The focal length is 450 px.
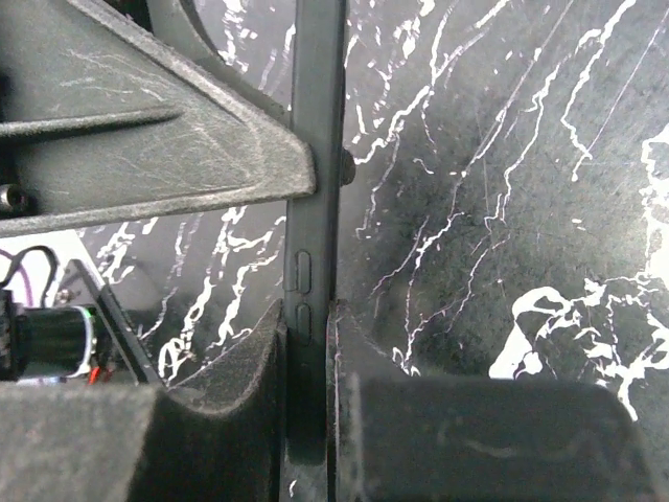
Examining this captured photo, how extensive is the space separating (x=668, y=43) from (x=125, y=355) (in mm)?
404

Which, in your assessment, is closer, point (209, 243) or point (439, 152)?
point (439, 152)

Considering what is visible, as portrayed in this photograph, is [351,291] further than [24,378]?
No

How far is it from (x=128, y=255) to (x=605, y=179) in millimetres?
373

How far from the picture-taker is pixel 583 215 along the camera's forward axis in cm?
17.7

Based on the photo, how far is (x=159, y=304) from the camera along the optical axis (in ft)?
1.19

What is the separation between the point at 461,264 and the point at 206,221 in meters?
0.20

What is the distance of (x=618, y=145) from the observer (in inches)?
6.79

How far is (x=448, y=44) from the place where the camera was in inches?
8.83

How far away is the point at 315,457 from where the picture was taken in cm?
12.3

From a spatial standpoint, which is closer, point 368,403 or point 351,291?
point 368,403

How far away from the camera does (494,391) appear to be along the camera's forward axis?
33 mm

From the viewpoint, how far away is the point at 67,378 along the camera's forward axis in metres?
0.40

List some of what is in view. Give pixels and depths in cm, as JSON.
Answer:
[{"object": "phone case", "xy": [316, 127], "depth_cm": 10.9}]

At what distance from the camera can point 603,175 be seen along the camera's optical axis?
0.572 feet

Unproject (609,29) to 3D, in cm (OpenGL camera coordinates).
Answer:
(10.9, 8.8, -17.9)

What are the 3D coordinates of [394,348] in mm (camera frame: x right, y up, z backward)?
(30, -48, -223)

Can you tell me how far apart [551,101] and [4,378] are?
0.40 m
